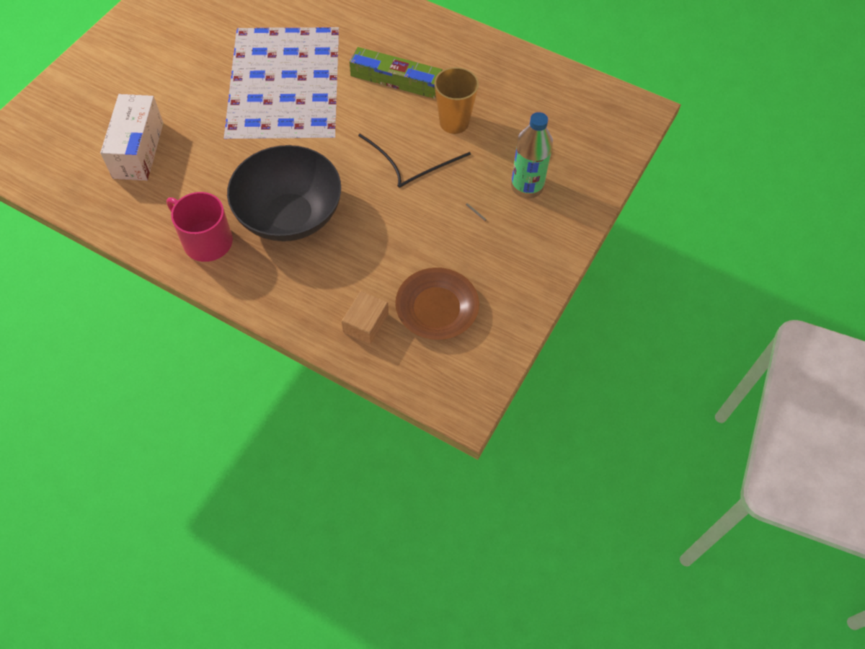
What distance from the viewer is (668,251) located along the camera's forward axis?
7.872 ft

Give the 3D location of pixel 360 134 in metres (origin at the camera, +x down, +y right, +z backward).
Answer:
(-0.360, -0.136, -1.639)

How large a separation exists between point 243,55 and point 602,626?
1436 mm

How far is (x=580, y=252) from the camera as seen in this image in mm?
1524

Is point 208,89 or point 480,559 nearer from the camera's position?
point 208,89

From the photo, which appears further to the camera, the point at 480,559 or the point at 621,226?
the point at 621,226

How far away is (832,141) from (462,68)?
60.40 inches

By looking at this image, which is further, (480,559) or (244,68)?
(480,559)

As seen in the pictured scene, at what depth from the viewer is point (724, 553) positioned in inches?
78.36

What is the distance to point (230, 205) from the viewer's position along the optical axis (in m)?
1.48

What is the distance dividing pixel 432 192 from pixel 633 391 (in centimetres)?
89.1

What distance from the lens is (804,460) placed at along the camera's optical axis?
5.303ft

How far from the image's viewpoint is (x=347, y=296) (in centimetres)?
147.1

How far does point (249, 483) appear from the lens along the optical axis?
2.05 metres

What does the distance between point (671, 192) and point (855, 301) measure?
0.58 m

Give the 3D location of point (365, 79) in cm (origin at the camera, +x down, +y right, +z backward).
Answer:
(-48.6, -13.4, -171.4)

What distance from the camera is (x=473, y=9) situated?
9.380 ft
